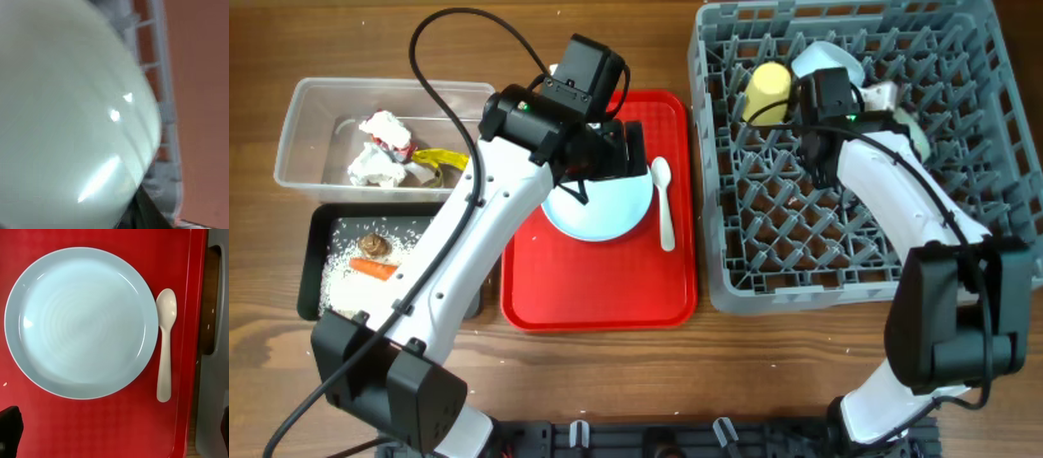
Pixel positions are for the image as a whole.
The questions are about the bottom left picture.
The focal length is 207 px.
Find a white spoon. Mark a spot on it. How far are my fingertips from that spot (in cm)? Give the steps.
Where the fingertips would meet: at (121, 416), depth: about 9.5 cm
White spoon: at (165, 343), depth: about 28.5 cm
Forward = object depth - fingertip depth = 28.5 - 9.5 = 19.0 cm
Right of the fingertips: about 5.8 cm
Down from the fingertips: about -3.4 cm
Straight-line distance = sqrt(forward^2 + right^2 + down^2) = sqrt(19.0^2 + 5.8^2 + (-3.4)^2) = 20.2 cm
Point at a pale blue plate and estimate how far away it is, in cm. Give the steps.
Pixel: (81, 321)
Opposite edges: (4, 323), (158, 323)
Size in the image = 158 - 4 = 154 px
Real size: about 18.7 cm
Distance = focal length * real size / size in the image = 207 * 18.7 / 154 = 25.1 cm
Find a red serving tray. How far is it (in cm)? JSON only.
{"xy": [79, 419], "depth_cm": 28.6}
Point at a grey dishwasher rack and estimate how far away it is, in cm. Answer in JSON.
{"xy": [217, 362], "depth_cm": 27.6}
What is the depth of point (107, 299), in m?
0.269
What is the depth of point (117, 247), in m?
0.268
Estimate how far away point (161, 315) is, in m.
0.280
